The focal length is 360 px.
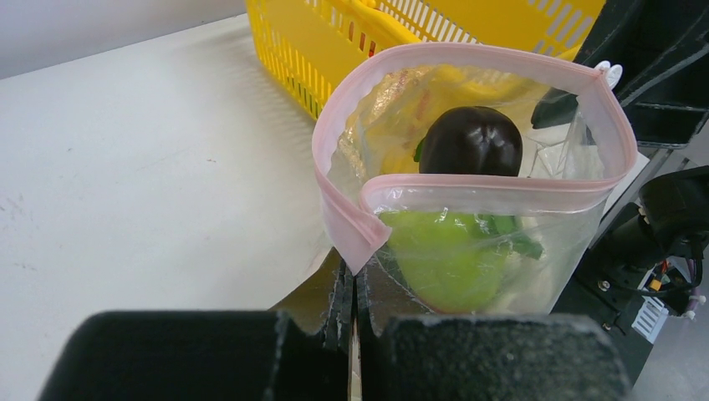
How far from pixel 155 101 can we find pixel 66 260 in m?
0.266

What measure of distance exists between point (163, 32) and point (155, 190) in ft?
1.160

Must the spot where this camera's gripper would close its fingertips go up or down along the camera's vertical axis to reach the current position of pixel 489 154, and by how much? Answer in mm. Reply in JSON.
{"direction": "up", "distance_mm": 42}

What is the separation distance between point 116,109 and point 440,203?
0.571m

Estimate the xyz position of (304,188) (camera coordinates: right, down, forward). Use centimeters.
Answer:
(-7.6, -2.5, 49.0)

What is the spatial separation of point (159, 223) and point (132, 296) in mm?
94

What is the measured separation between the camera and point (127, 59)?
0.582 m

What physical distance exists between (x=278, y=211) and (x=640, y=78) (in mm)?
387

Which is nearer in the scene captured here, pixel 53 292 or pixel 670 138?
pixel 670 138

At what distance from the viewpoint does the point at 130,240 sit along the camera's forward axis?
422 mm

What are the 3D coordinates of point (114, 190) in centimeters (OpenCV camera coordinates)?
(-31.8, -2.1, 45.3)

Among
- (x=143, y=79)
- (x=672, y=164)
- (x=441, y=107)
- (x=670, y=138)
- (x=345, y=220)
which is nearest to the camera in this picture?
(x=345, y=220)

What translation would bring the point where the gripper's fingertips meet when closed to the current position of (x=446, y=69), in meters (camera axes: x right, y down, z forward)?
(0.044, -0.085, 0.022)

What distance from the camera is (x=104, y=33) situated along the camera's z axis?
0.576 m

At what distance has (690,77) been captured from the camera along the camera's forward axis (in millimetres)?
201

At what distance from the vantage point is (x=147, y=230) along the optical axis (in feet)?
1.412

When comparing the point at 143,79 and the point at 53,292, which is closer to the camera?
the point at 53,292

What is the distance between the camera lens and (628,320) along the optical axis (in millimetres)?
458

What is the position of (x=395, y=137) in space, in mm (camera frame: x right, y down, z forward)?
(18, -36, 182)

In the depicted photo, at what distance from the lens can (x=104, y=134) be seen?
49.7cm

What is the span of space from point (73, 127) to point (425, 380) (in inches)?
25.26

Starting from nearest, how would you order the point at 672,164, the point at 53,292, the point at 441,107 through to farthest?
the point at 441,107 → the point at 53,292 → the point at 672,164

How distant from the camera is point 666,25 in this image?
21.1cm

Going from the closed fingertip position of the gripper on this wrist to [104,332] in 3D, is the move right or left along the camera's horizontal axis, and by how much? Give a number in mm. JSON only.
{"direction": "left", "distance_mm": 20}

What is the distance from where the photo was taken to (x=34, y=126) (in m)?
0.491

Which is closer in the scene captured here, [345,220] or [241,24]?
[345,220]

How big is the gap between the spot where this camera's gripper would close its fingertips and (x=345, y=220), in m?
0.035
